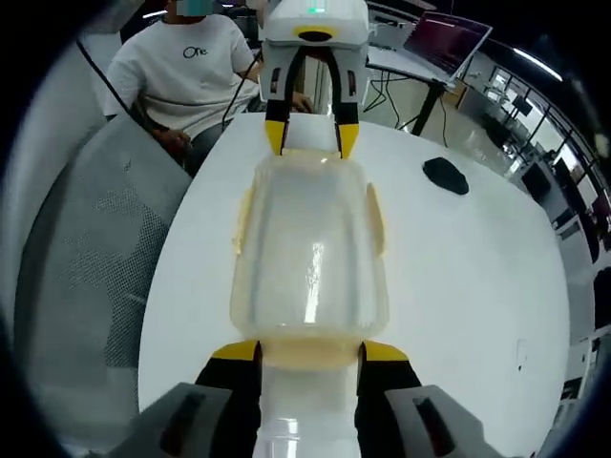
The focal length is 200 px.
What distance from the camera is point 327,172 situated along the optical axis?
222 millimetres

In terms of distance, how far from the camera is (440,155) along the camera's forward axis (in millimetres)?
344

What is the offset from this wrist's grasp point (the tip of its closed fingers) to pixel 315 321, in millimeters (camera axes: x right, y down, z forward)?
(-4, 12, 37)

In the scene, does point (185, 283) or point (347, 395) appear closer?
point (347, 395)

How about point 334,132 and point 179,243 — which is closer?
point 179,243

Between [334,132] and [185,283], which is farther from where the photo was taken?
[334,132]

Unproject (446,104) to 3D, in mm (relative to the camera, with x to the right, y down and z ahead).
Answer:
(2623, -2612, 2403)

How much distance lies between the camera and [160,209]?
229 millimetres

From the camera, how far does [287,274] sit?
0.597ft

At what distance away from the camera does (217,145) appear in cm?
30.8

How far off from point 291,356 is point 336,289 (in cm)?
8.3

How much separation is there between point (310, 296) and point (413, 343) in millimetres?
133

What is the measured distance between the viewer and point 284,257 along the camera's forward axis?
188mm

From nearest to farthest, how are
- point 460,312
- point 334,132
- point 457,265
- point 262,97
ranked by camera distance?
1. point 262,97
2. point 460,312
3. point 457,265
4. point 334,132

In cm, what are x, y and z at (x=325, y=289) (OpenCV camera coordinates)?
(1.7, 4.2, 17.8)

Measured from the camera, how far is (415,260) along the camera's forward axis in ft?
0.75

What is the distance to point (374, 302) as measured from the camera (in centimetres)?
19.4

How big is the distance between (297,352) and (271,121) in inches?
7.74

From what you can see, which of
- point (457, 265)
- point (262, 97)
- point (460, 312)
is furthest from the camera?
point (457, 265)

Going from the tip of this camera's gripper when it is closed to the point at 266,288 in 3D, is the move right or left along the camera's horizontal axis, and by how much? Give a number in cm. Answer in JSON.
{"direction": "left", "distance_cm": 4.7}

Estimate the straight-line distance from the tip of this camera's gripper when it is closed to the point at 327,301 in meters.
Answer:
0.05

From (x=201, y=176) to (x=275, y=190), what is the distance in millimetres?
148

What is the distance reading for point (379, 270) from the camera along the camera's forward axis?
0.698ft

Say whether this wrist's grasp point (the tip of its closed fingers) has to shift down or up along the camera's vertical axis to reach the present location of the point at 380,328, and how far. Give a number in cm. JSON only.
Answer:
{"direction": "down", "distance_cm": 3.4}

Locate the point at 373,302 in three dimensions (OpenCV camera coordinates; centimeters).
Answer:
(6.9, 6.2, 19.3)

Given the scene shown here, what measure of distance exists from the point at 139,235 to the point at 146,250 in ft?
0.08

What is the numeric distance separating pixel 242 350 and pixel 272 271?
0.10 meters
